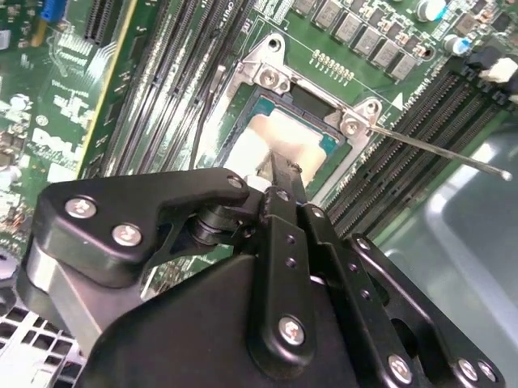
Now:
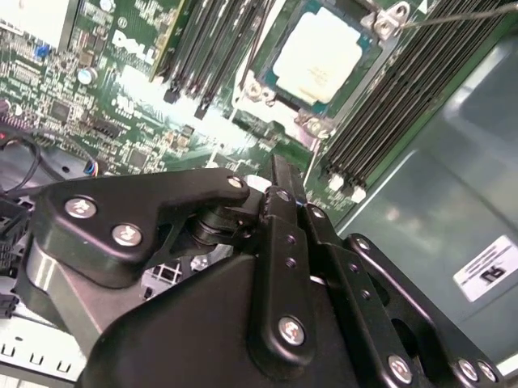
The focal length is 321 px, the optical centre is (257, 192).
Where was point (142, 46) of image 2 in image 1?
[68, 144]
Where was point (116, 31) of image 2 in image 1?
[37, 129]
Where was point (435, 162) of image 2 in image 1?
[412, 276]
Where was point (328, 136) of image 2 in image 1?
hidden
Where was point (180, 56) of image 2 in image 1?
[113, 154]
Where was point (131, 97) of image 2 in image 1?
hidden
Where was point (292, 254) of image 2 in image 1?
on the gripper
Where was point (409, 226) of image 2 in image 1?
hidden
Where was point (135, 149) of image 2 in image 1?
hidden
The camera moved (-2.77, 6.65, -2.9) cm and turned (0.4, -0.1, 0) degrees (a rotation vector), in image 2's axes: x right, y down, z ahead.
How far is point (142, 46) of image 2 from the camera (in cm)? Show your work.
Same point in image 1: (68, 144)
Lens distortion: small
Without the rotation = (68, 144) rotated by (-0.4, 0.1, 0) degrees = (69, 146)
Parallax in y = 146 - 46 = 100 px
Pixels from centre = 146 - 192 = -46 px
Depth = (focal length × move down - pixels from centre × move ahead) / parallax = (321 × 6.65 - (-46) × (-2.9)) / 100 = (2134.65 - 133.4) / 100 = 2001.25 / 100 = 20.0 cm
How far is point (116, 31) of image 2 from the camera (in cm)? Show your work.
Same point in image 1: (37, 129)
Lens distortion: small
Without the rotation = (37, 129) rotated by (-0.4, 0.1, 0) degrees = (38, 131)
Parallax in y = 131 - 31 = 100 px
Pixels from centre = 131 - 192 = -61 px
Depth = (focal length × move down - pixels from centre × move ahead) / parallax = (321 × 6.65 - (-61) × (-2.9)) / 100 = (2134.65 - 176.9) / 100 = 1957.75 / 100 = 19.6 cm
